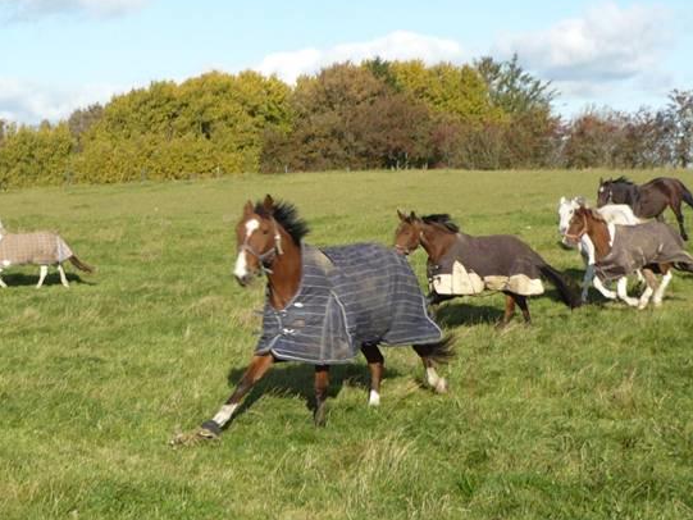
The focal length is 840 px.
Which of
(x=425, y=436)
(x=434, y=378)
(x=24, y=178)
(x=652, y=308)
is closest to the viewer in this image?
(x=425, y=436)

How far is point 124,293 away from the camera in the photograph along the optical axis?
17.8m

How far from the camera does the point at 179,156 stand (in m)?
65.3

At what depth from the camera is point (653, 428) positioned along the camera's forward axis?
755cm

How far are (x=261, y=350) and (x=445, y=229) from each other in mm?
5131

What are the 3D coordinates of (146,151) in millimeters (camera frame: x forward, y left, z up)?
(64993, 15350, 8330)

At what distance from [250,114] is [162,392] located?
6413 centimetres

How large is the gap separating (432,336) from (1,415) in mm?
4583

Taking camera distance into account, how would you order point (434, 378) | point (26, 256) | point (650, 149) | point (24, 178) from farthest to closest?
1. point (24, 178)
2. point (650, 149)
3. point (26, 256)
4. point (434, 378)

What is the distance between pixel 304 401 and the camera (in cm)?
930

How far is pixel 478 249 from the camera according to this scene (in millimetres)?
12435

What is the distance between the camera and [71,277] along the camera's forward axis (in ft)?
69.1

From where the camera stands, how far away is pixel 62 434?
8167mm

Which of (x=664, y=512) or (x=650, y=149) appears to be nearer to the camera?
(x=664, y=512)

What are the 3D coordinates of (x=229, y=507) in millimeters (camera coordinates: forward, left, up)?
(6310, 871, -1856)

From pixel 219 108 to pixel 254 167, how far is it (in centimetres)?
658

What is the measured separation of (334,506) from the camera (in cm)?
628

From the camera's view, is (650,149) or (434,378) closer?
(434,378)

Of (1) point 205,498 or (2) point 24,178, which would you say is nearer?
(1) point 205,498

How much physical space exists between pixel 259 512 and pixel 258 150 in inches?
2510

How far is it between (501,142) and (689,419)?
55.0 m

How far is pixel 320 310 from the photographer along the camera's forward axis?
8.26m

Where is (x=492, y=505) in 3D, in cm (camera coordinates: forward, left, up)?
(622, -109, -183)
